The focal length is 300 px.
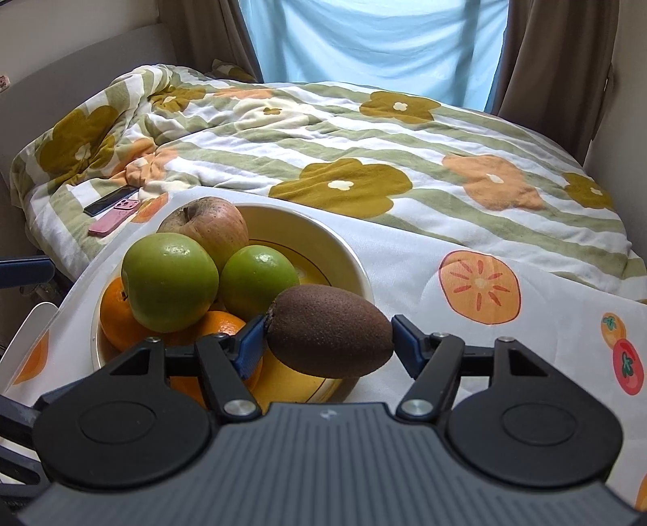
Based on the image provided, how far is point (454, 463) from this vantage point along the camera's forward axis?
0.039m

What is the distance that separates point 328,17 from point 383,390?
1552 millimetres

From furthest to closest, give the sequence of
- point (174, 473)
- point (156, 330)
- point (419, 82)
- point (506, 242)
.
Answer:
point (419, 82)
point (506, 242)
point (156, 330)
point (174, 473)

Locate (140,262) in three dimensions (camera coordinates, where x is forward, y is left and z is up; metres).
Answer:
(0.131, 0.093, -0.007)

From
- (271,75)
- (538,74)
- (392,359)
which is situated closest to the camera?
(392,359)

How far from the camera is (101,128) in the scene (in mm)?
674

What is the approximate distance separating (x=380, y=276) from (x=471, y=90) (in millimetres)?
1419

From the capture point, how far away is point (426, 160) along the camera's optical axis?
2.400 feet

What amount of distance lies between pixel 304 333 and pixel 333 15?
154.2 cm

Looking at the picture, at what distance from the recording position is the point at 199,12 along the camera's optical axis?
3.689 ft

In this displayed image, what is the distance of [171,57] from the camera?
121.0 cm

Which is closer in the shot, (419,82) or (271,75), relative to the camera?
(419,82)

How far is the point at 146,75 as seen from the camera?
0.759 m

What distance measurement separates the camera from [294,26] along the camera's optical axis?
1214 millimetres

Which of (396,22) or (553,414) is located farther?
(396,22)

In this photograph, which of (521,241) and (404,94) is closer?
(521,241)

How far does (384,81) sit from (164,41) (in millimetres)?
1172

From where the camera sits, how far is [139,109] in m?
0.810

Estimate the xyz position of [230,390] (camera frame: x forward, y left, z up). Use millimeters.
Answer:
(63, 23, -34)

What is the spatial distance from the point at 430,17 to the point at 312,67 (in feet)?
2.155

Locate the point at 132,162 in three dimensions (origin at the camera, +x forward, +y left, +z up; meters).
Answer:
(0.743, 0.581, 0.257)

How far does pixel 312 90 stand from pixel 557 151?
0.999 m

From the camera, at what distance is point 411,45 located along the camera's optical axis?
114.8 cm
